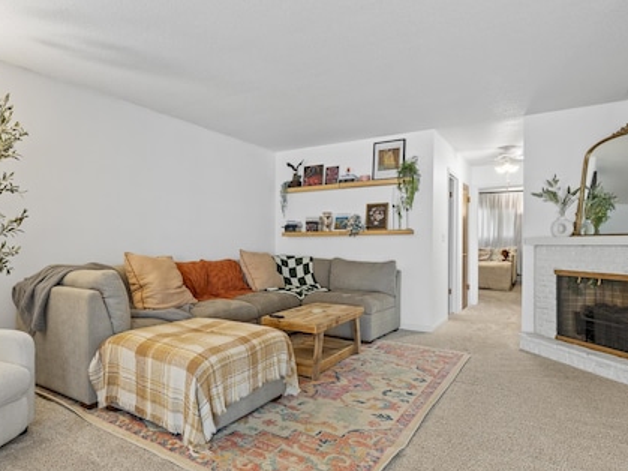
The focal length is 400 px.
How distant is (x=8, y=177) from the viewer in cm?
269

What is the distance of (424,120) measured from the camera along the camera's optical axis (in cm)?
458

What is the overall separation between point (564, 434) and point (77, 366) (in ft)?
9.35

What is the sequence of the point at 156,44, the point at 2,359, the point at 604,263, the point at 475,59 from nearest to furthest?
1. the point at 2,359
2. the point at 156,44
3. the point at 475,59
4. the point at 604,263

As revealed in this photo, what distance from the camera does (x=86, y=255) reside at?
3.29 meters

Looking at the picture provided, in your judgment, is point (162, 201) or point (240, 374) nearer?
point (240, 374)

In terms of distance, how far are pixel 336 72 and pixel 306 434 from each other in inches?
102

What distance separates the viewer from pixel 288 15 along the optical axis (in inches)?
93.1

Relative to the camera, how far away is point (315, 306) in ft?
12.5

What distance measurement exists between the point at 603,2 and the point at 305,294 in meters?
3.33

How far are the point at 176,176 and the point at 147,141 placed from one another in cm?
48

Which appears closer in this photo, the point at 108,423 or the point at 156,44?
the point at 108,423

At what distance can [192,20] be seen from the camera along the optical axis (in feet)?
7.70

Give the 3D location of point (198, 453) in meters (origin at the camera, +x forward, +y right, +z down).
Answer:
(1.88, -0.58, 1.08)

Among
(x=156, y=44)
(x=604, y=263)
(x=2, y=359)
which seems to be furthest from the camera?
(x=604, y=263)

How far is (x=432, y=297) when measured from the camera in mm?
4886

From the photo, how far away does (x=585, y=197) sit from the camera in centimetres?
412

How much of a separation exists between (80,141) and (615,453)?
415 cm

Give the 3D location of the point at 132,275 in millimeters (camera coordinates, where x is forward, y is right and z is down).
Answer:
(3141, -1513, 334)

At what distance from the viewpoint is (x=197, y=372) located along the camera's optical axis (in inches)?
76.2

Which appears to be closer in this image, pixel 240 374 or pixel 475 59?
pixel 240 374

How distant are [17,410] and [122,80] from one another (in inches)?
100

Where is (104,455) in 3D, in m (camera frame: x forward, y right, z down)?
(1.82, -1.03, 1.08)
